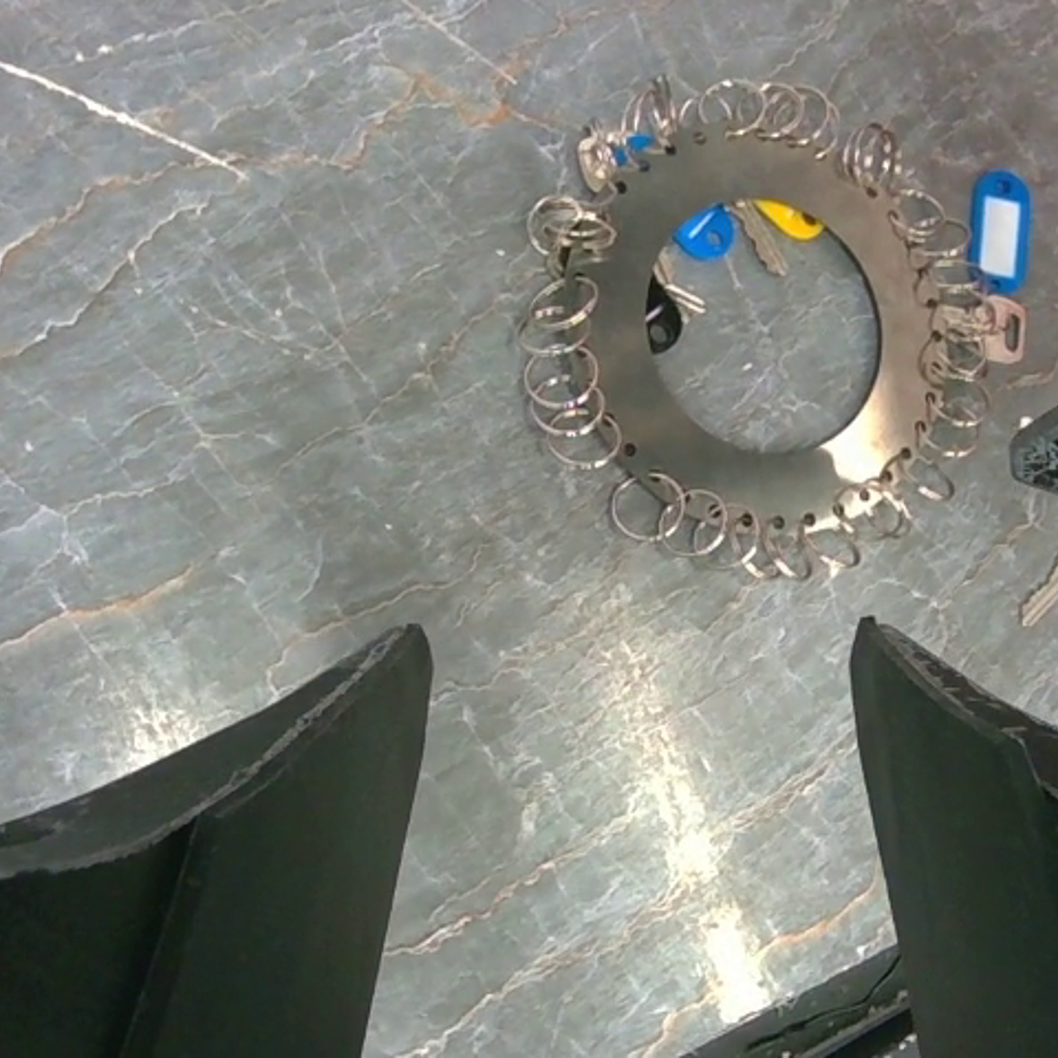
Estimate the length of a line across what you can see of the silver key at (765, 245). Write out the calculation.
True span ≈ 2.9 cm
Edges: (741, 201), (783, 276)
Span in pixels = sqrt((783 - 741)^2 + (276 - 201)^2) = 86 px
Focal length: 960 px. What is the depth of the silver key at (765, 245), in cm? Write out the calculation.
Distance from the camera = focal length * true span / span in pixels = 960 * 2.9 / 86 = 32.4 cm
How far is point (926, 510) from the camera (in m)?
0.334
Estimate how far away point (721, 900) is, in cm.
29.7
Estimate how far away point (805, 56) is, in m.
0.339
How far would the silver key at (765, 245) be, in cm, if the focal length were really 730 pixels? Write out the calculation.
Distance from the camera = focal length * true span / span in pixels = 730 * 2.9 / 86 = 24.6 cm
